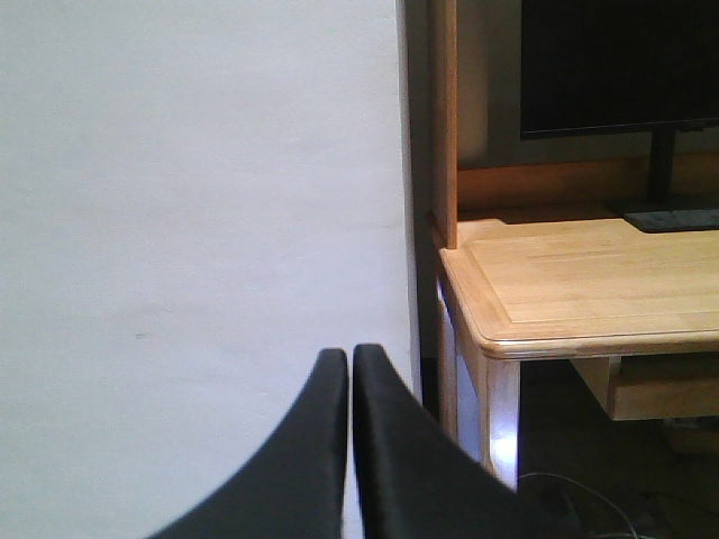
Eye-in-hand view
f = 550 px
### I'd like the distance from the camera to the white wall at <192, 225>. Report lengths in mm. Answer in JSON.
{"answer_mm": 855}

### Estimate how far from the lens the spot at pixel <664, 313> is. Report lengths in mm. Answer in JSON.
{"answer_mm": 616}

### Estimate the distance from the camera to the spot at pixel <618, 416>. Report lengths in mm. Answer in JSON.
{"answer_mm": 605}

### Between the spot at pixel <118, 129> and the spot at pixel <302, 468>, what's closest to the camera? Answer in JSON.
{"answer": "spot at pixel <302, 468>"}

### Work out how far the spot at pixel <306, 303> is from the camera's viewpoint. Report lengths in mm. Answer in JSON.
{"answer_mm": 895}

### How far does the spot at pixel <296, 356> lie from the point of view of this shot, in mm? Answer in JSON.
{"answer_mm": 929}

### How far away from the viewer does the spot at pixel <424, 474> sit, in mm? Answer in JSON.
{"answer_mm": 72}

